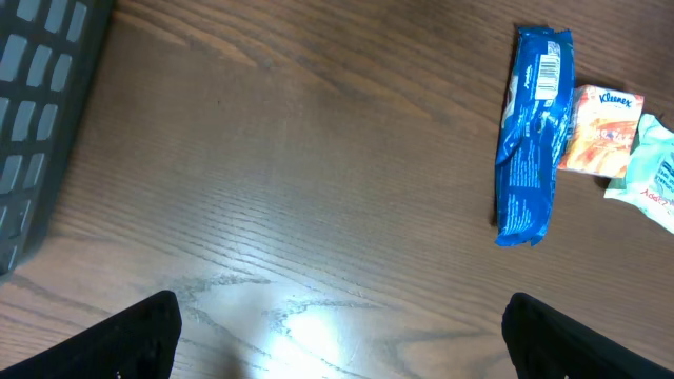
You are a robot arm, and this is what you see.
true distance pixel (621, 37) to pixel (166, 359): 42.5 centimetres.
depth of pixel (432, 41): 30.3 centimetres.
range to pixel (345, 52): 29.9 centimetres.
larger camera distance pixel (166, 359) or pixel (440, 126): Pixel (440, 126).
pixel (621, 37) depth from viewpoint: 31.5 centimetres.
